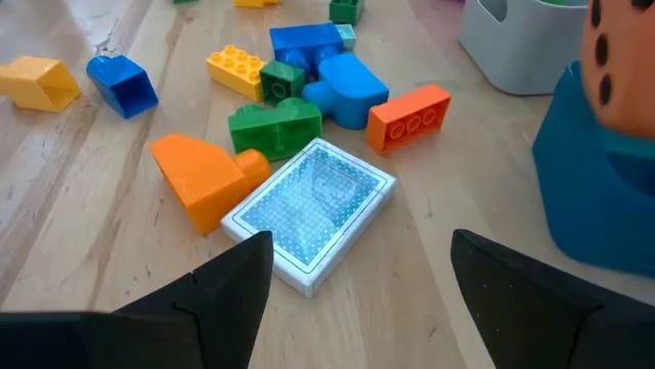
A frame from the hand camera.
The distance from the fingertips to the flat blue-patterned printed block is 3.6 in.
To center the scattered small plastic bricks on the tool axis, the gripper moves 1.4 in to the left and 1.6 in up.
